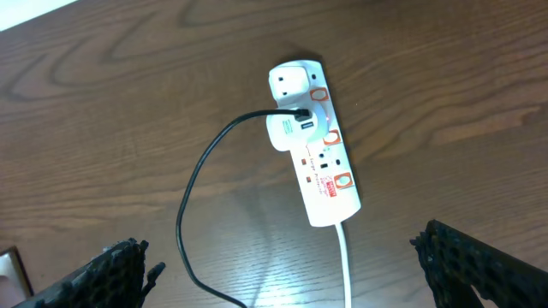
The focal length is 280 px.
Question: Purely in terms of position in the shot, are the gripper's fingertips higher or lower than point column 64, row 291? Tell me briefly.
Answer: The gripper's fingertips are higher in the shot.

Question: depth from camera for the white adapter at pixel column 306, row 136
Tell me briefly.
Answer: Close to 30.9 cm.

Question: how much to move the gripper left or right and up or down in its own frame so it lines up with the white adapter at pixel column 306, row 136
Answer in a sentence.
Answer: It's 3.8 cm to the right and 4.0 cm down in the gripper's frame.

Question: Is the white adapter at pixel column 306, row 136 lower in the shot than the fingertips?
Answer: No.

